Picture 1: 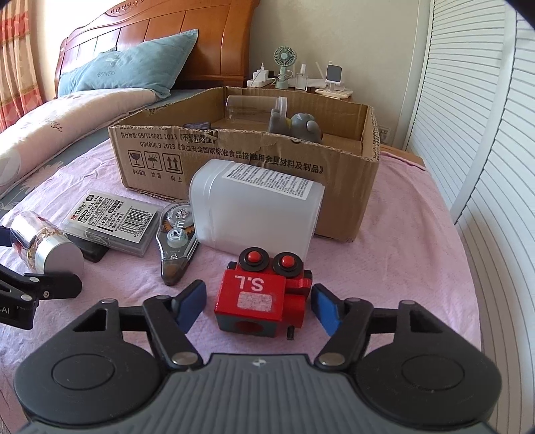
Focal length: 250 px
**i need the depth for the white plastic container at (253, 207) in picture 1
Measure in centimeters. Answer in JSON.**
{"value_cm": 15.0}

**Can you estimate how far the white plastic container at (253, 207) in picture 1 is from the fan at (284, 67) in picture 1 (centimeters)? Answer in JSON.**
{"value_cm": 107.6}

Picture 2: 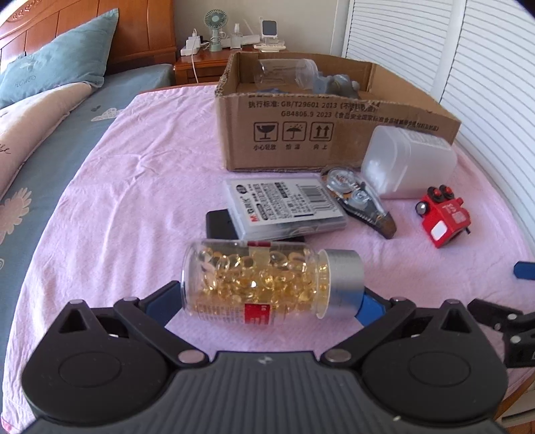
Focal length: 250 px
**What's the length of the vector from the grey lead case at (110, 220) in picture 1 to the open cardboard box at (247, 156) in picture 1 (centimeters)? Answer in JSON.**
{"value_cm": 12.8}

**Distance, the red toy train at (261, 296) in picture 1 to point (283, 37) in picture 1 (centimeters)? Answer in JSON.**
{"value_cm": 131.4}

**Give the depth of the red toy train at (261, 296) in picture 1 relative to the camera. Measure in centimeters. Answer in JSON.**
{"value_cm": 13.2}

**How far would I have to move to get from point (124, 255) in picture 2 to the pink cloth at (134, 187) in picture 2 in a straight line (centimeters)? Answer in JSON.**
{"value_cm": 8.0}

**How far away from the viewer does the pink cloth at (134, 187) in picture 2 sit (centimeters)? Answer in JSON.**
{"value_cm": 21.7}

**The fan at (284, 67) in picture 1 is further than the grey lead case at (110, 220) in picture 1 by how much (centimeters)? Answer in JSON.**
{"value_cm": 75.7}

